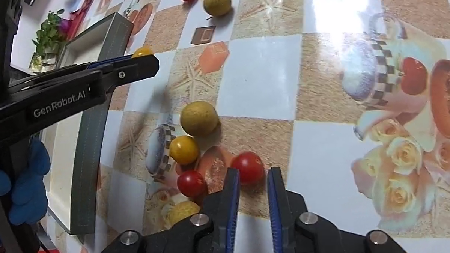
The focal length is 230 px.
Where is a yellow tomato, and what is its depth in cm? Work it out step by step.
Position in the image: (183, 148)
Endpoints: (184, 135), (184, 166)
Size in the image = 166 - 135 = 31 px
Actual size: about 2.3 cm
Depth = focal length * actual size / size in the image = 230 * 2.3 / 31 = 17.1 cm
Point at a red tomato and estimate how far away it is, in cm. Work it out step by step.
Position in the image: (247, 168)
Endpoints: (240, 153), (258, 184)
Size in the image = sqrt((258 - 240)^2 + (184 - 153)^2) = 36 px
Actual size: about 2.2 cm
Depth = focal length * actual size / size in the image = 230 * 2.2 / 36 = 14.1 cm
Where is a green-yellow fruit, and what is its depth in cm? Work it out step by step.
Position in the image: (198, 118)
Endpoints: (192, 101), (206, 138)
Size in the image = sqrt((206 - 192)^2 + (138 - 101)^2) = 40 px
Actual size: about 2.7 cm
Depth = focal length * actual size / size in the image = 230 * 2.7 / 40 = 15.5 cm
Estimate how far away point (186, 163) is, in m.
0.17
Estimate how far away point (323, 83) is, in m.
0.15
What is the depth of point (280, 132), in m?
0.15
